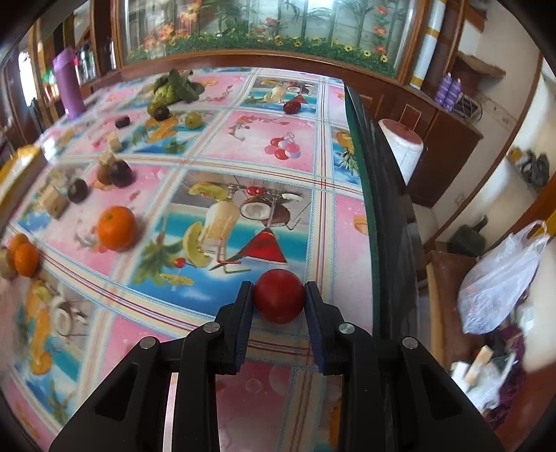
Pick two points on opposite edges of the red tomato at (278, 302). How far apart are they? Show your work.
True size ≈ 3.1 cm
Edge pixels: (278, 268), (278, 323)
Size in the image = 323 - 268 = 55 px
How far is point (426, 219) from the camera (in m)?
1.246
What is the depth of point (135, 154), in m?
0.210
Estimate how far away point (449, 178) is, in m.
1.047
